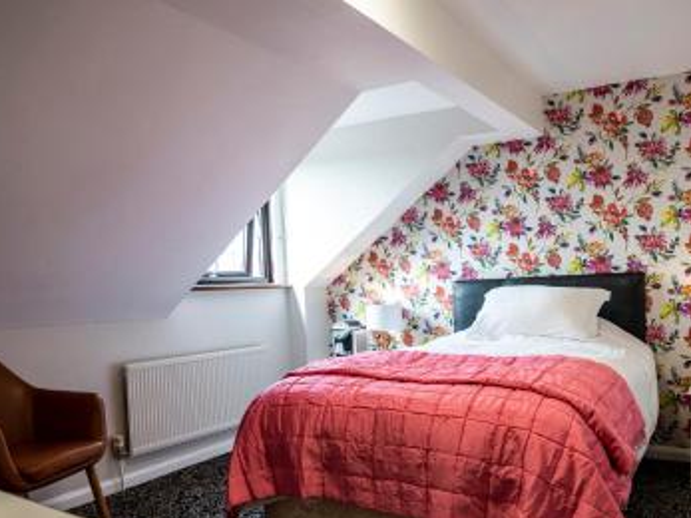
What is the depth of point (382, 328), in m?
4.330
